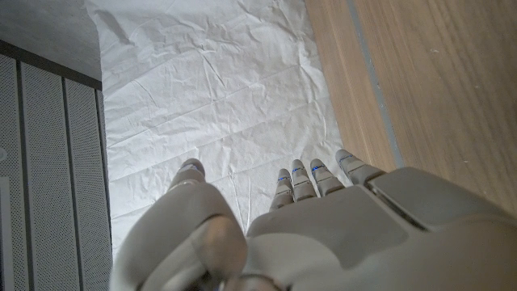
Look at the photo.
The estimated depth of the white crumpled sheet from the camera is 58.2 cm.
